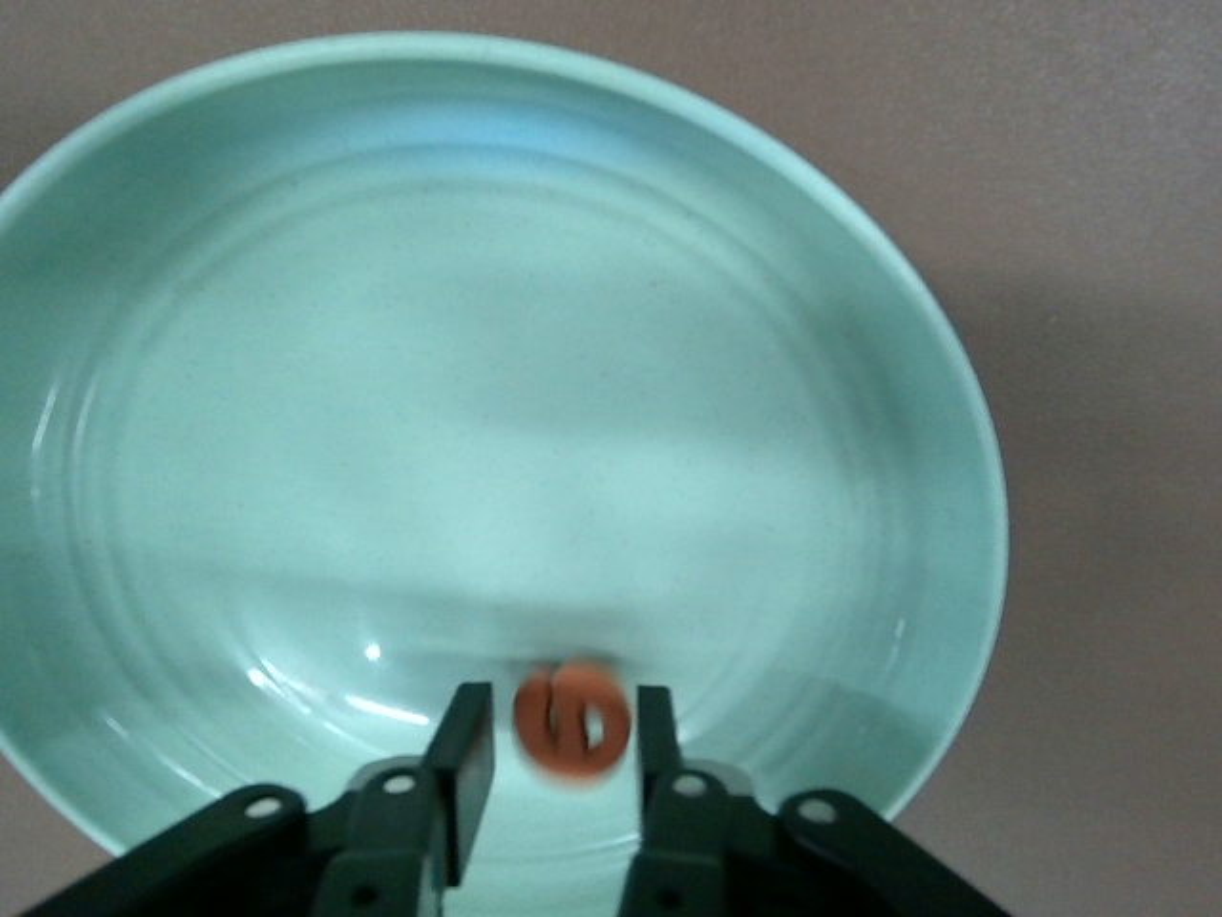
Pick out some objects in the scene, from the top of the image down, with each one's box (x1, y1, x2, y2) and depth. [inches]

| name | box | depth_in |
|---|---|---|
| light green plate | [0, 34, 1006, 915] | 5.6 |
| orange round button | [514, 661, 632, 779] | 6.4 |

